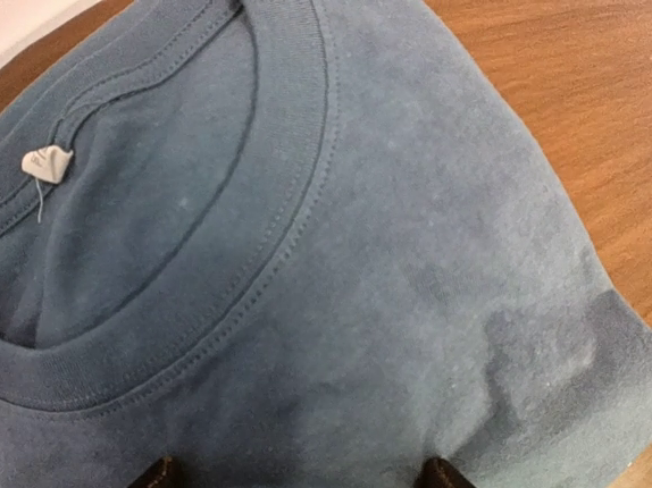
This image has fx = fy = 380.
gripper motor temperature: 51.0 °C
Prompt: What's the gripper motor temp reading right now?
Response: 51.0 °C

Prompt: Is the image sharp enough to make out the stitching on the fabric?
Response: Yes, the stitching along the collar is visible, though the image is a little soft.

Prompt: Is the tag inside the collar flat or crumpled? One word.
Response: Crumpled

Prompt: How deep is the small pale tag near (46, 165) relative to the fingertips, in the gripper's pointing direction? [cm] Roughly is fine. Return JSON.
Response: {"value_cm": 4}

Prompt: Am I, at my fingertips, closer than 5 cm to the ribbed neckband near (289, 227)? Return JSON.
Response: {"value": false}

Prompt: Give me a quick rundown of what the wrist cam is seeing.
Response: A blue crew-neck shirt fills most of the view, lying on a brown wood-grain surface. A small whitish tag sits inside the collar at the left, and there is a darker patch on the fabric at the right. Two dark gripper tips poke in at the bottom edge.

